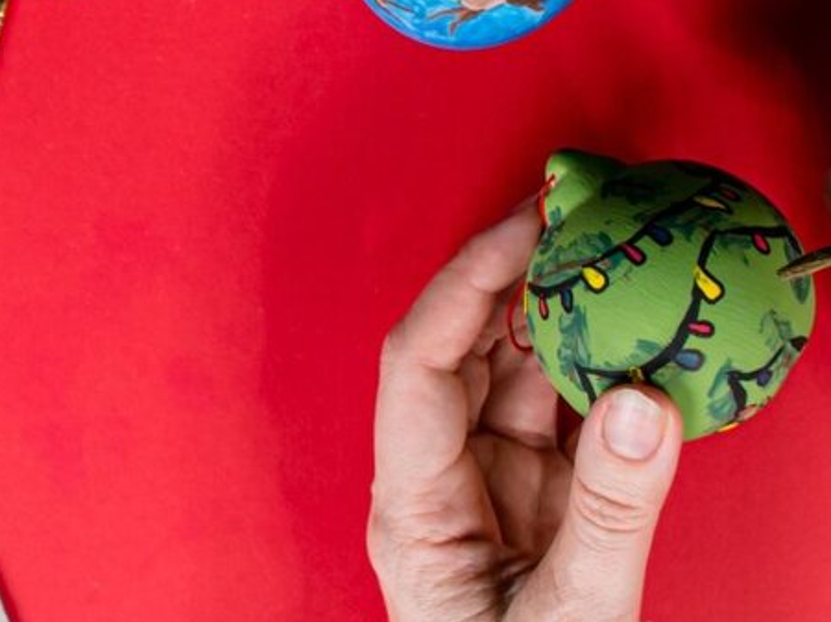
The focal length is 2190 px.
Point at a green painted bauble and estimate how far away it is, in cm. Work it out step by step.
Location: (665, 288)
Edge pixels: (547, 218), (791, 362)
Apparent size = sqrt((791 - 547)**2 + (362 - 218)**2) = 283 px
Real size ~ 6.8 cm
Depth = focal length * real size / apparent size = 2190 * 6.8 / 283 = 52.6 cm
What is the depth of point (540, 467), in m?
0.620
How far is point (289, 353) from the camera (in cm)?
63.4
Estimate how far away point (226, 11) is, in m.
0.630
